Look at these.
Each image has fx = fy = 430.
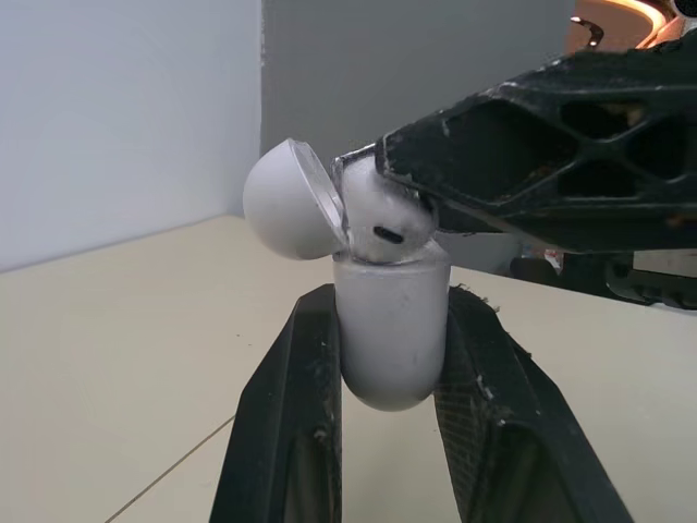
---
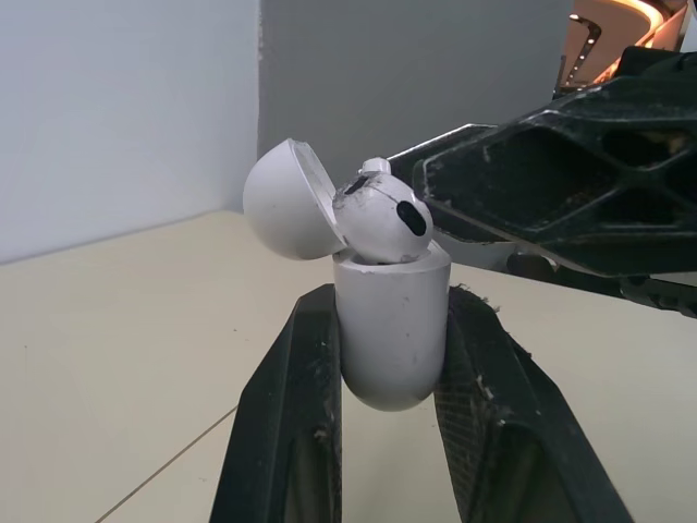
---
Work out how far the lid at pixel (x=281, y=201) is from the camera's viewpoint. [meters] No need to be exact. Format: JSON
{"result_m": 0.07}
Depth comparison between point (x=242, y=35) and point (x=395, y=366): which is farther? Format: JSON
{"result": "point (x=242, y=35)"}
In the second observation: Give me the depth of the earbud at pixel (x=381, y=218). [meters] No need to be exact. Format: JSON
{"result_m": 0.07}
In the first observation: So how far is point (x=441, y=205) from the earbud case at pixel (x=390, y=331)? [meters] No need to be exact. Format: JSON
{"result_m": 0.02}
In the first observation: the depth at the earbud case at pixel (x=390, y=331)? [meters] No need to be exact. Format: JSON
{"result_m": 0.07}
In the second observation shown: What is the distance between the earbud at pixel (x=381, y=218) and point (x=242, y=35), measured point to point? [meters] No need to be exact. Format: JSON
{"result_m": 0.78}
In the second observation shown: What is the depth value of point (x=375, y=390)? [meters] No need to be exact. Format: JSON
{"result_m": 0.08}
